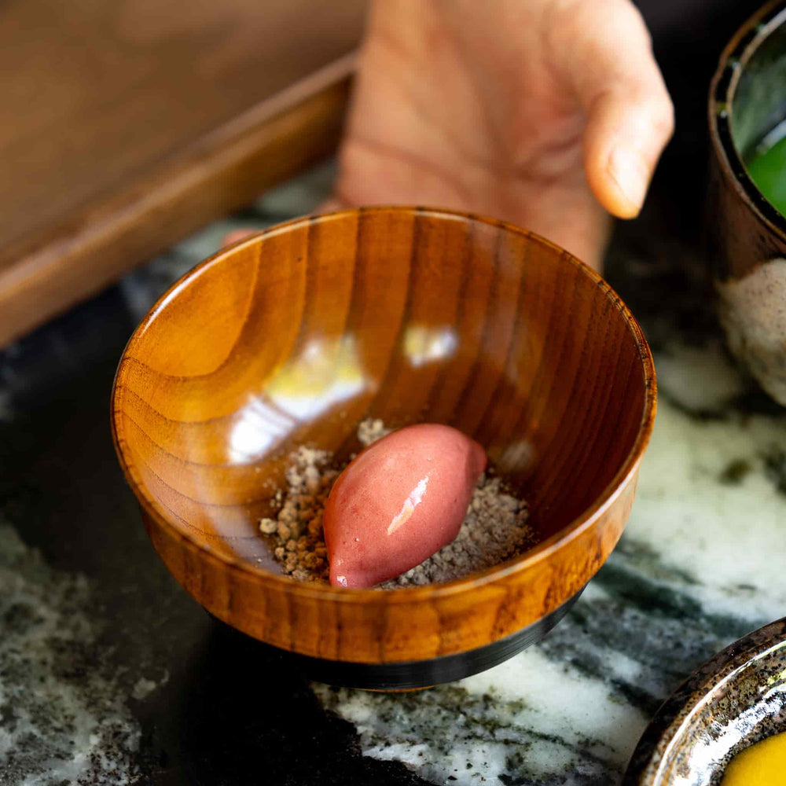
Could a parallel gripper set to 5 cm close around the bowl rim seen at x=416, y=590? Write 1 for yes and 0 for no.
0
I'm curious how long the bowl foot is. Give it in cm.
close to 7.4 cm
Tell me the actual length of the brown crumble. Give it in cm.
Estimated 6.6 cm.
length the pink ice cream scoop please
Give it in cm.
Roughly 4.6 cm at its longest.
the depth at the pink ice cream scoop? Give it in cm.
Maybe 31.5 cm.
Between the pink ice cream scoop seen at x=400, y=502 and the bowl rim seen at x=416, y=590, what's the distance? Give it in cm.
About 5.4 cm.
